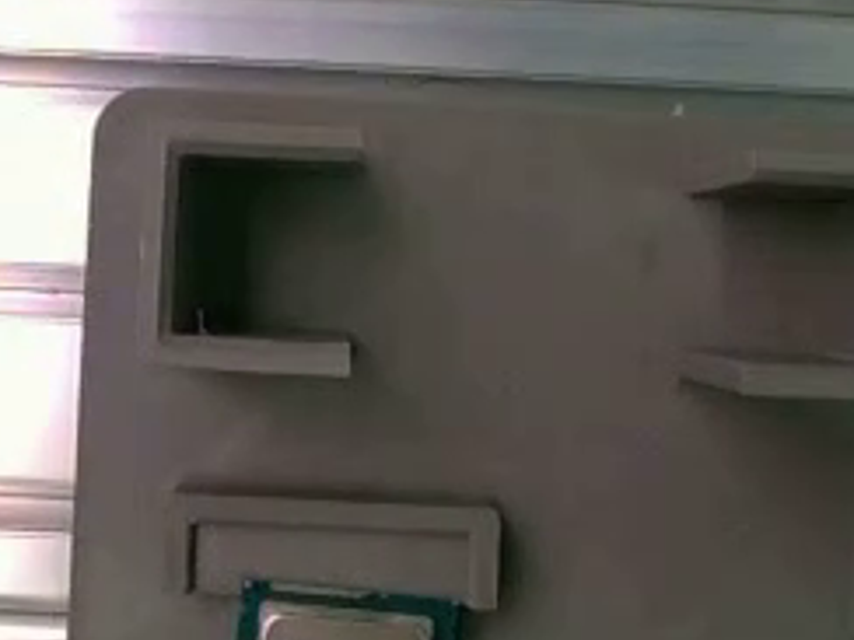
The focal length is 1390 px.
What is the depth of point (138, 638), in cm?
25.0
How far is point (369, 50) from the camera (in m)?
0.26
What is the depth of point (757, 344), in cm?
25.2
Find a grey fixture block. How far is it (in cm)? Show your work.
Position in the image: (838, 239)
Edges: (818, 395), (826, 154)
Apparent size = √((826 - 818)² + (395 - 154)²) = 241 px
True size ≈ 3.8 cm
Distance from the camera = focal length · true size / apparent size = 1390 · 3.8 / 241 = 21.9 cm
